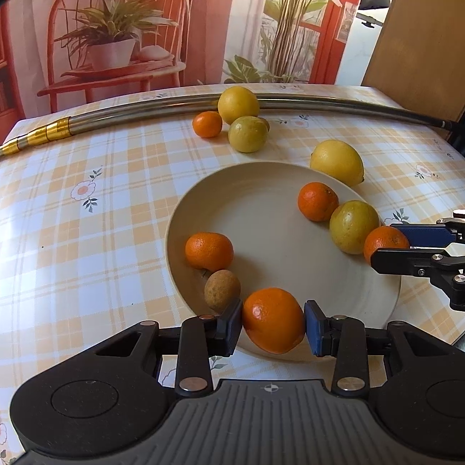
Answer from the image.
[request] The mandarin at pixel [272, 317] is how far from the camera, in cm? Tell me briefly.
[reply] 13.6 cm from the camera.
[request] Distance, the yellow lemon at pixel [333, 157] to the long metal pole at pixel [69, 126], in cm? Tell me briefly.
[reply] My estimate is 36.3 cm.
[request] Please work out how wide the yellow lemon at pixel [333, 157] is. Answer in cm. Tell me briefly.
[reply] About 6.0 cm.
